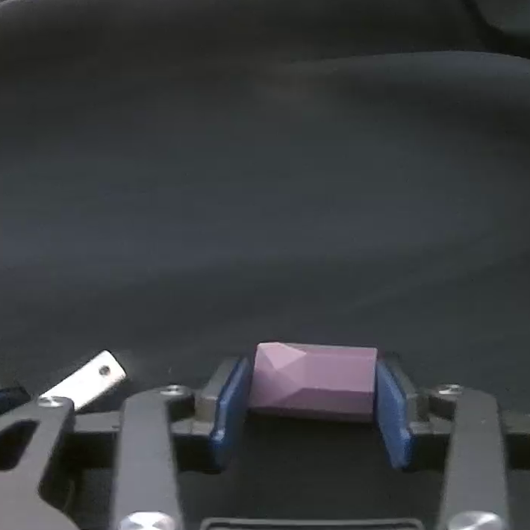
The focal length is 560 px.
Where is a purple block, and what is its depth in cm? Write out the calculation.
Pixel: (298, 380)
Edges: (310, 417), (315, 346)
Span in pixels = sqrt((315 - 310)^2 + (417 - 346)^2) = 71 px
Real span: about 1.8 cm
Depth = focal length * real span / span in pixels = 560 * 1.8 / 71 = 14.2 cm
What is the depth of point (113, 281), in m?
0.200
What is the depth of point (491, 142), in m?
0.219
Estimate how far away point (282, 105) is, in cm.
24.8
